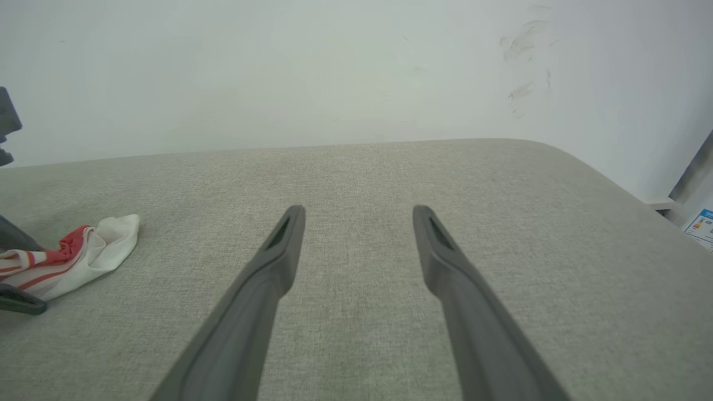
Input: What's the depth to the spot at (535, 108), in centimeters? Just the number.
Output: 55.3
Input: Depth-wise, the plain pale wall at (278, 73) or the spot at (176, 341): which comes first?
Output: spot at (176, 341)
Input: Please estimate how far the plain pale wall at (278, 73) lies from the spot at (535, 108). (in centimeters) Just the number.
Output: 52.3
